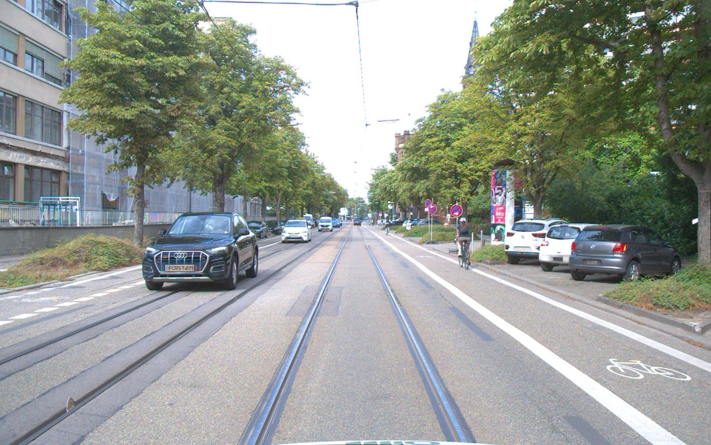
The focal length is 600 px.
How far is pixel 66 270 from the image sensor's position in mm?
17244

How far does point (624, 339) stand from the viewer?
811 centimetres

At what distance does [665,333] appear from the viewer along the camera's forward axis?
878cm

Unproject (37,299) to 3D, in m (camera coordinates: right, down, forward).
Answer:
(-6.42, 1.51, 11.84)

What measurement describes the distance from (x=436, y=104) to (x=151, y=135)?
81.7 ft

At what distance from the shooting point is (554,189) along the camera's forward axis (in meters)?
32.9

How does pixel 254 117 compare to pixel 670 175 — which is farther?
pixel 254 117

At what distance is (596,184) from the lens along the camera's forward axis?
103 feet

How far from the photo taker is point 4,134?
36.8 meters

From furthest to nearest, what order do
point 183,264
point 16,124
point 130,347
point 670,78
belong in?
point 16,124, point 670,78, point 183,264, point 130,347

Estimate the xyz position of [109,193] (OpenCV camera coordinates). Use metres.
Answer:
(-20.50, -1.97, 48.63)

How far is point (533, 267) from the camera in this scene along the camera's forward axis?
20238 millimetres

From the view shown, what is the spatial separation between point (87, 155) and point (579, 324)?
4325cm

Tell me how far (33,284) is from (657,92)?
51.0ft

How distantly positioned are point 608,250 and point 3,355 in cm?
1337

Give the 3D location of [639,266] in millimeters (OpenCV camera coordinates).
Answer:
(7098, 1146, 15261)

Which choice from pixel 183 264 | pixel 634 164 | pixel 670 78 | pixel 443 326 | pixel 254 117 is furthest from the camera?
pixel 634 164

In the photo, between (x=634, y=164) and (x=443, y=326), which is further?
(x=634, y=164)

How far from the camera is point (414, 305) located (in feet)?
35.7

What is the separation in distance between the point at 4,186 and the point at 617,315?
125 feet

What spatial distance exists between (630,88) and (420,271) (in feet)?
26.1

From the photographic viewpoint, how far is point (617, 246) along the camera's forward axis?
1511 cm

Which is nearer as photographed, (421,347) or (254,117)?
(421,347)
